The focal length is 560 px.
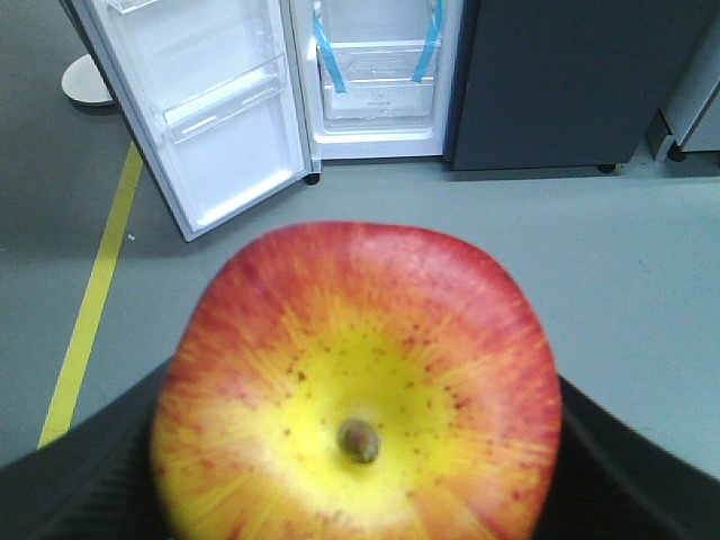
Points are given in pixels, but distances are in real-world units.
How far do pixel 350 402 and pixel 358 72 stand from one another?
137.2cm

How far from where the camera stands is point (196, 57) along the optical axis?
1048 millimetres

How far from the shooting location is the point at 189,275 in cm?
137.9

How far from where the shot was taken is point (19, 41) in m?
1.989

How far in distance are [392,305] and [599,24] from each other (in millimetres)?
1253

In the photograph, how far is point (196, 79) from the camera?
1.078 metres

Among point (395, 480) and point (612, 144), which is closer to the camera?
point (395, 480)

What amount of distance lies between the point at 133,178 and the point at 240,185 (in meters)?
0.406

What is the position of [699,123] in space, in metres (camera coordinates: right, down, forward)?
(0.844, -0.323, 1.386)

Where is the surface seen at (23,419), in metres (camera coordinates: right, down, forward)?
(-0.710, 0.352, 1.186)

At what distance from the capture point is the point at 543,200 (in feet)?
4.850

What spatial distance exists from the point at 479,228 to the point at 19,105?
149.1 centimetres

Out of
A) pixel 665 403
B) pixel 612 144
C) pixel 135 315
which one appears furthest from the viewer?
pixel 612 144

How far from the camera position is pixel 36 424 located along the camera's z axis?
1177 millimetres

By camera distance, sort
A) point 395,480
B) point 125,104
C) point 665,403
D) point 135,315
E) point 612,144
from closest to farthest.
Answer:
point 395,480, point 125,104, point 665,403, point 135,315, point 612,144

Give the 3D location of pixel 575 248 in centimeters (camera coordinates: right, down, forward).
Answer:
(54.0, -1.2, 138.8)

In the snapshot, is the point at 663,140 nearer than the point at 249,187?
No

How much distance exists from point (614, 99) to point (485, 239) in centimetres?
43.8

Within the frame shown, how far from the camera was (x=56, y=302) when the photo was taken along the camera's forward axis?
134.9 cm

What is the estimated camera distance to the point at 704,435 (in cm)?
111.9

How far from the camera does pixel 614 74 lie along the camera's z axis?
124.5 centimetres

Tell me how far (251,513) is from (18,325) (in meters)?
1.473
